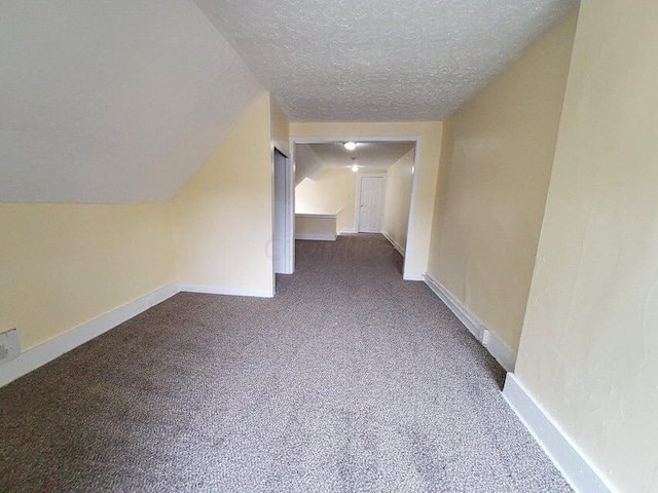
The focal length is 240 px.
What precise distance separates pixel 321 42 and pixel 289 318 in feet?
7.06

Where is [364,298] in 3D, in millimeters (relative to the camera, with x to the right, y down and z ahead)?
(411, 602, 2746)

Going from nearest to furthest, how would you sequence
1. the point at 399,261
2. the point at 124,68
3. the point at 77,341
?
the point at 124,68 < the point at 77,341 < the point at 399,261

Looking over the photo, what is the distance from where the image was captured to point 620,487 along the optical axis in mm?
776

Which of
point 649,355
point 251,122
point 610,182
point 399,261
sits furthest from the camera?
point 399,261

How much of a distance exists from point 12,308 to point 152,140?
1342 mm

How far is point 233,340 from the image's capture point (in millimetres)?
1843

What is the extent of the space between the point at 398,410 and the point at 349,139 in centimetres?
310

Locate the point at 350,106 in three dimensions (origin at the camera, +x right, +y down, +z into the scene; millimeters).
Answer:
(236, -1569, 2650)

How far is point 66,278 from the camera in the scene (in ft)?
5.50

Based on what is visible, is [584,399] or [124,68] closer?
[584,399]

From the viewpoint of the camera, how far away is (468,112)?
242 centimetres

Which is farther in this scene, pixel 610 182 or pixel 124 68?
pixel 124 68

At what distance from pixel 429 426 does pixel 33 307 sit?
2429 mm

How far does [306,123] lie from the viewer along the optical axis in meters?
3.28

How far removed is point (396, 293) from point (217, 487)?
2.42 m

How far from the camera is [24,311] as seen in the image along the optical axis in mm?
1451

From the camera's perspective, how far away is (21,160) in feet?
4.03

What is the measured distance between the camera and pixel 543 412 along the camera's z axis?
110 cm

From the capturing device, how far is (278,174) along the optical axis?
3332mm

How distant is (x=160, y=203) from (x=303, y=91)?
1.89m

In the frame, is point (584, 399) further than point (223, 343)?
No

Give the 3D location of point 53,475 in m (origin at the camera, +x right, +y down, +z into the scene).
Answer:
(-1.04, 0.87, 0.90)
